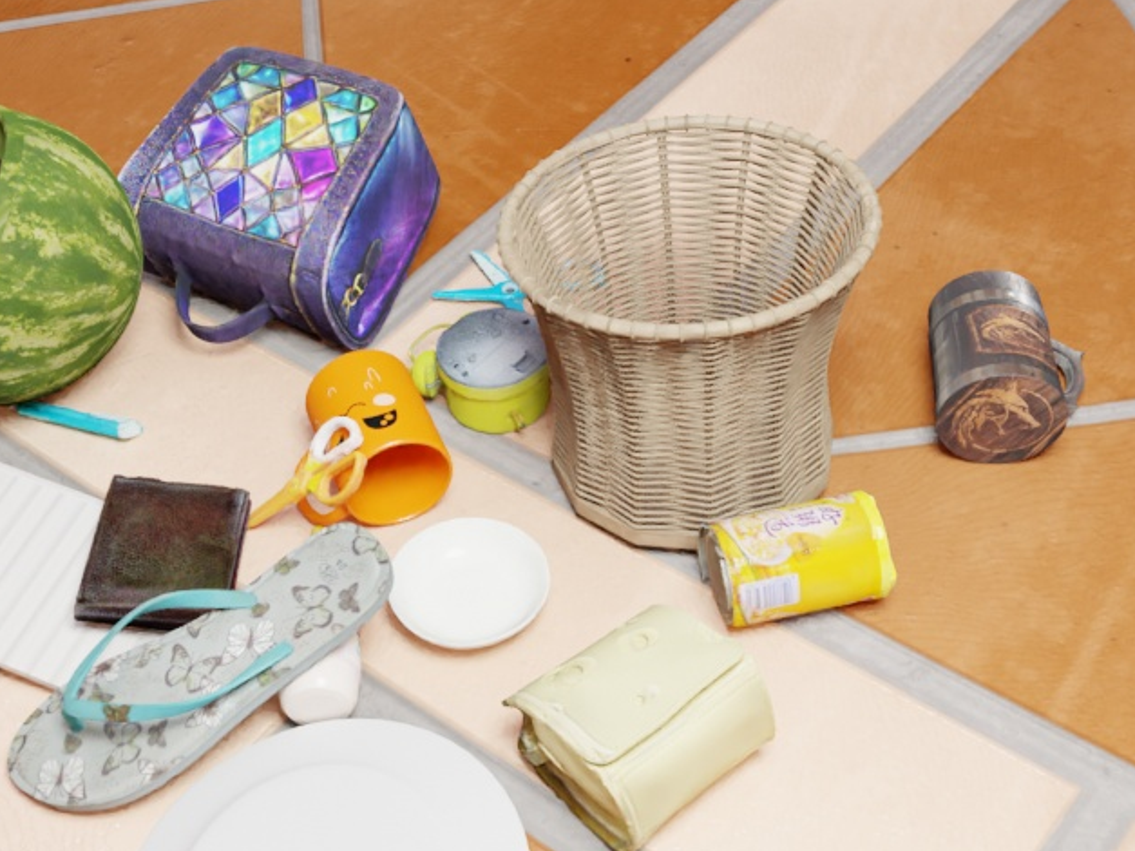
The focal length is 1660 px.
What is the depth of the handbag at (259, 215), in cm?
127.0
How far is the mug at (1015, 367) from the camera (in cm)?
110.4
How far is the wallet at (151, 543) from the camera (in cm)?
109.9
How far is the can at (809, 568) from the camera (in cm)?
101.8
